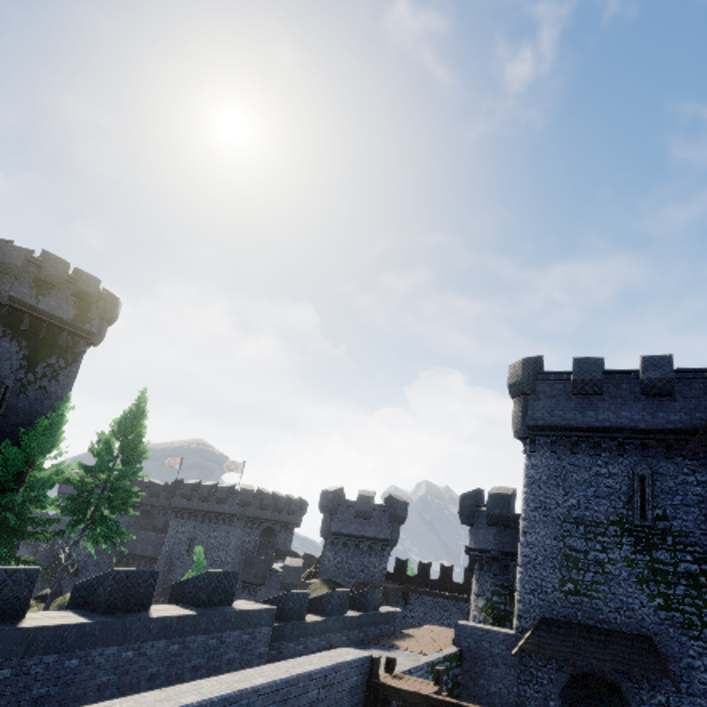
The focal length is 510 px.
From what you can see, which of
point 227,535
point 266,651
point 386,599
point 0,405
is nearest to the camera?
point 266,651

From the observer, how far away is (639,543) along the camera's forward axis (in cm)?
2004

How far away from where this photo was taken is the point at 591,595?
20.2m

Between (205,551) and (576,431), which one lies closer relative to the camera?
(576,431)

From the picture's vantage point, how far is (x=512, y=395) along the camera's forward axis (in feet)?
82.9

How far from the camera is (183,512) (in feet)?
192

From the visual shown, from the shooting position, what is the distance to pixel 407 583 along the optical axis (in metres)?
40.1

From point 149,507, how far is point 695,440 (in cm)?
6587

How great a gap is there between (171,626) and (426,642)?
13.7m

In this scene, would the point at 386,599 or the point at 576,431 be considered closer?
the point at 576,431

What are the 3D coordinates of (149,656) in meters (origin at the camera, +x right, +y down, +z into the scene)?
(-4.74, 7.25, 12.42)

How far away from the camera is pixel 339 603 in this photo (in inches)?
803

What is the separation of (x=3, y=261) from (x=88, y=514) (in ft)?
52.4

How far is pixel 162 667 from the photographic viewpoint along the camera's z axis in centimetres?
1270

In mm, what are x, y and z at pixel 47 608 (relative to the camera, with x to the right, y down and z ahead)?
(-16685, 14297, 29908)

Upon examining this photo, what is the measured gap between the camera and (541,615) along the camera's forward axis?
20897 millimetres

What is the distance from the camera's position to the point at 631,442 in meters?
21.7

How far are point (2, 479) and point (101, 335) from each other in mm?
13106

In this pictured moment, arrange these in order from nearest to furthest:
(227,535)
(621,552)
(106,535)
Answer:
(621,552) < (106,535) < (227,535)

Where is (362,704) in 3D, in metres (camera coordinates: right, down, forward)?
(0.30, 9.66, 13.53)

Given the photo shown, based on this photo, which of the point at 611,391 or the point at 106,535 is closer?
the point at 611,391

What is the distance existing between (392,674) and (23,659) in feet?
33.2

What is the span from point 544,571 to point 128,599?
664 inches
